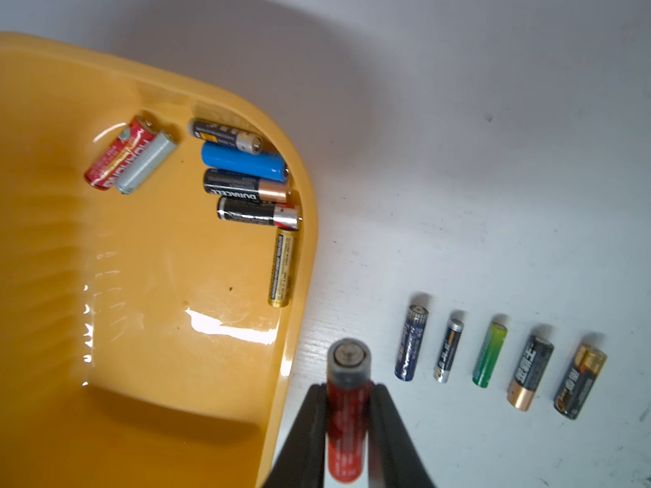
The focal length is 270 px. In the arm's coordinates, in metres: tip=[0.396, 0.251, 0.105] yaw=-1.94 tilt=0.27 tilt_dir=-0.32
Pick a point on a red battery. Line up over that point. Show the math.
Red battery: at (348, 366)
Spot straight below the gripper: (344, 398)
Error right in the picture ≈ 0.001 m
Error up in the picture ≈ 0.019 m
Picture right, in the arm's axes = (cos(yaw), sin(yaw)) = (cos(-1.94), sin(-1.94)) = (-0.361, -0.933)
Picture up, in the arm's axes = (-sin(yaw), cos(yaw)) = (0.933, -0.361)
Move = error right · picture right + error up · picture up = 0.001 · (-0.361, -0.933) + 0.019 · (0.933, -0.361) = (0.017, -0.008) m
Goal = tip + move = (0.396, 0.251) + (0.017, -0.008) = (0.413, 0.243) m
Distance to move = √(0.017² + (-0.008)²) = 0.019 m
Lined up before moving (within 0.02 m)? 0.019 < 0.02, so yes
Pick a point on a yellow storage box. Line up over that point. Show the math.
Yellow storage box: at (58, 295)
Spot straight below the gripper: (344, 398)
Error right in the picture ≈ -0.179 m
Error up in the picture ≈ 0.005 m
Picture right, in the arm's axes = (cos(yaw), sin(yaw)) = (cos(-1.94), sin(-1.94)) = (-0.361, -0.933)
Picture up, in the arm's axes = (-sin(yaw), cos(yaw)) = (0.933, -0.361)
Move = error right · picture right + error up · picture up = -0.179 · (-0.361, -0.933) + 0.005 · (0.933, -0.361) = (0.069, 0.165) m
Goal = tip + move = (0.396, 0.251) + (0.069, 0.165) = (0.465, 0.416) m
Distance to move = √(0.069² + 0.165²) = 0.179 m
Lined up before moving (within 0.02 m)? 0.179 ≥ 0.02, so no
